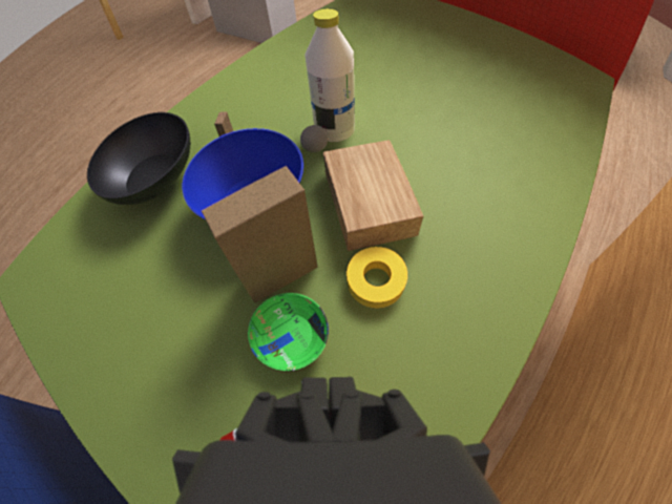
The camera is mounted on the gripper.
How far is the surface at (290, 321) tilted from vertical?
approx. 90°
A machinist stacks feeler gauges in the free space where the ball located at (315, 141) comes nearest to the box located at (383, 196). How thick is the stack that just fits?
approx. 3.3 cm
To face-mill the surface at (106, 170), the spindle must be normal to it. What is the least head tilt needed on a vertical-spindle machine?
approx. 54°
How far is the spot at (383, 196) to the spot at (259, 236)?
approx. 17.2 cm
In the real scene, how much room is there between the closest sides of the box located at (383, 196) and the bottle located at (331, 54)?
approx. 5.8 cm
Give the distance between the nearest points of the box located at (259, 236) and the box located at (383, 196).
approx. 4.1 cm
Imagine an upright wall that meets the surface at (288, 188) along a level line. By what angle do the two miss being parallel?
approx. 90°
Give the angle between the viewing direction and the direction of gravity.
approx. 29°
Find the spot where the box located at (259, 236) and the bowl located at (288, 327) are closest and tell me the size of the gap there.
approx. 1.4 cm
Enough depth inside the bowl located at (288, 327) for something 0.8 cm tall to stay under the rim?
yes
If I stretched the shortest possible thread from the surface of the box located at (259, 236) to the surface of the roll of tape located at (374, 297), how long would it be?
approx. 3.7 cm
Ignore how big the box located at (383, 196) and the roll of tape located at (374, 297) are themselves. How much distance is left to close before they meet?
approx. 1.1 cm
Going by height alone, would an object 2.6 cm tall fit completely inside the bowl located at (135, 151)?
yes
